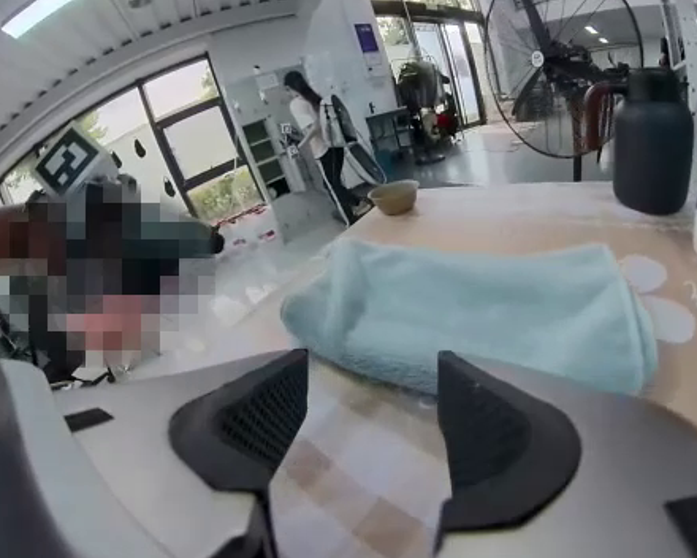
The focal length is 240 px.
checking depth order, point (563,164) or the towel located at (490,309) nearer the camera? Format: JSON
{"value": "towel located at (490,309)"}

